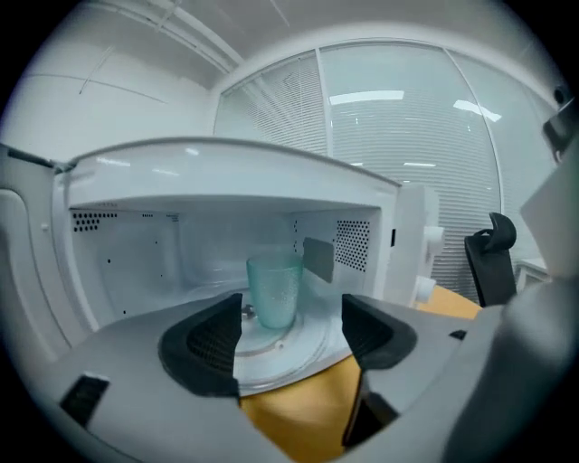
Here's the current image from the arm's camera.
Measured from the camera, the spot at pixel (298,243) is 0.335 metres away.
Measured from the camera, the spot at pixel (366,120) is 0.582 metres away.
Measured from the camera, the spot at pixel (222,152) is 0.067 metres away.
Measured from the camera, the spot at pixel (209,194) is 0.070 metres away.
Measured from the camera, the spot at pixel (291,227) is 0.366 metres away.
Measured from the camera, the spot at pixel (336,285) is 0.202 metres away.
